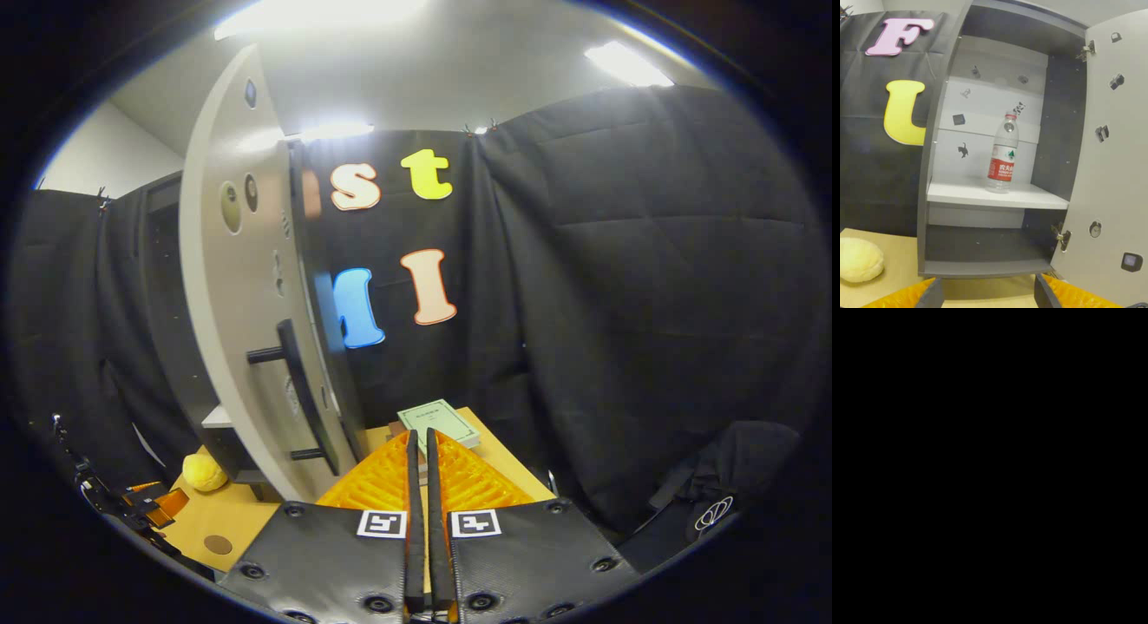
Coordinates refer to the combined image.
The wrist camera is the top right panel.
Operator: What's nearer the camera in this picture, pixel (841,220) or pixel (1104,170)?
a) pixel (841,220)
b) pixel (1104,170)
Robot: b) pixel (1104,170)
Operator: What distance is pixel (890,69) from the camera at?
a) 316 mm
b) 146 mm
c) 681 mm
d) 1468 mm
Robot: c) 681 mm
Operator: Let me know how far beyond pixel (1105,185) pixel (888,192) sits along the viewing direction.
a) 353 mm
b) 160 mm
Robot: a) 353 mm
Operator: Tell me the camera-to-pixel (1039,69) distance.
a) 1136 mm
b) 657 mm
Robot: b) 657 mm
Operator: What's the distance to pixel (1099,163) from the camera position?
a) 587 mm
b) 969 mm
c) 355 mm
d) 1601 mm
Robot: c) 355 mm
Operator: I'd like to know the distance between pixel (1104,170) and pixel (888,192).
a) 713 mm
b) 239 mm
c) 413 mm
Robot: a) 713 mm
